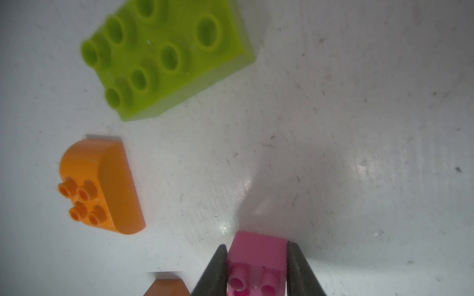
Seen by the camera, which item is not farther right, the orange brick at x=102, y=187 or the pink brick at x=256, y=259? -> The orange brick.
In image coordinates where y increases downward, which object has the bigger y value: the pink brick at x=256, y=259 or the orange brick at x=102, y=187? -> The pink brick.
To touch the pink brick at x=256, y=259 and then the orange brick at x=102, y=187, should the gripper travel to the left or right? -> Left.
